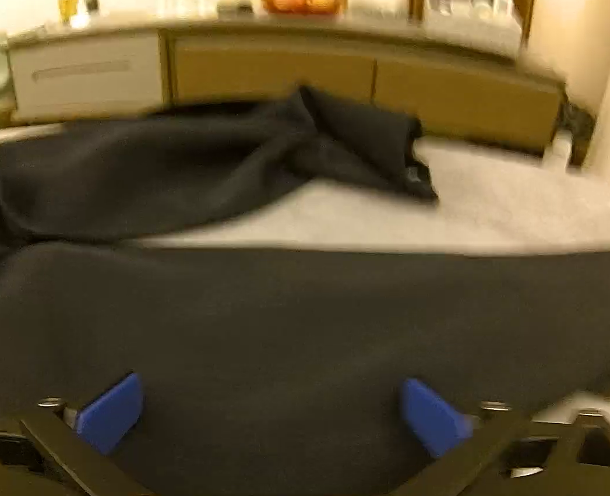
Can you tell me whether the surface at [247, 208] or the surface at [268, 277] is closer to the camera? Answer: surface at [268, 277]
Tell me the distance from the viewpoint to the surface at [499, 70]. Report lengths in m. Answer: 1.000
Give me the range from the camera to the surface at [123, 0]. Report lengths in m. Answer: 1.165
What is the depth value of the surface at [333, 48]? Report lengths in m. Answer: 0.977
